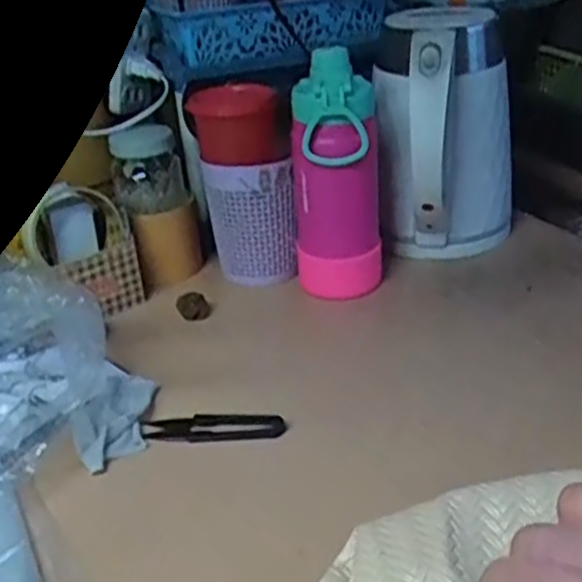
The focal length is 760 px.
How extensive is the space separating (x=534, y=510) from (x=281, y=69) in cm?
55.8

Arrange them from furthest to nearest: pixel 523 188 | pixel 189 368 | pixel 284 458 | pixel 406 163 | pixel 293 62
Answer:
pixel 523 188 → pixel 293 62 → pixel 406 163 → pixel 189 368 → pixel 284 458

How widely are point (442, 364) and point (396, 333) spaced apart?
0.056 m

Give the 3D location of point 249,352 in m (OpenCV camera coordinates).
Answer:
(-0.034, 0.051, 0.638)

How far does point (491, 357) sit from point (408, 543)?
28.5cm

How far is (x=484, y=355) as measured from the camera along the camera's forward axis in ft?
1.961

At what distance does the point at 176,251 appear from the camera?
72.9 centimetres

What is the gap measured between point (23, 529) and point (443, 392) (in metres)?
0.303

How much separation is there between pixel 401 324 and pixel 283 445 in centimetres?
17.5

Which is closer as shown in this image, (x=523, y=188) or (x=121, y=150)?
(x=121, y=150)

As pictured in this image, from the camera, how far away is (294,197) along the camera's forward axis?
2.185 ft

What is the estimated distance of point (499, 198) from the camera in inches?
28.86

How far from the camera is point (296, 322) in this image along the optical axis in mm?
674

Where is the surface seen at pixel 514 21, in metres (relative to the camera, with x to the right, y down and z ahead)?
(0.268, -0.323, 0.921)

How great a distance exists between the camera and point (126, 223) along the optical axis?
2.284 feet

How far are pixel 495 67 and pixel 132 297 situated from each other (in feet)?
1.277

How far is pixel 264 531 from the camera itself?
447mm

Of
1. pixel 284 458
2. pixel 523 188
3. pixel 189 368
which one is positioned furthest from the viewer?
pixel 523 188

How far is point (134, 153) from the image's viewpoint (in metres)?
0.699

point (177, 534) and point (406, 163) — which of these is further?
point (406, 163)

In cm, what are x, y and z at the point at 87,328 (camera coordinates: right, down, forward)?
(-14.4, 2.6, 54.3)

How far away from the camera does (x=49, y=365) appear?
1.966 feet

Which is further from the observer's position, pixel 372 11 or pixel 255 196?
pixel 372 11
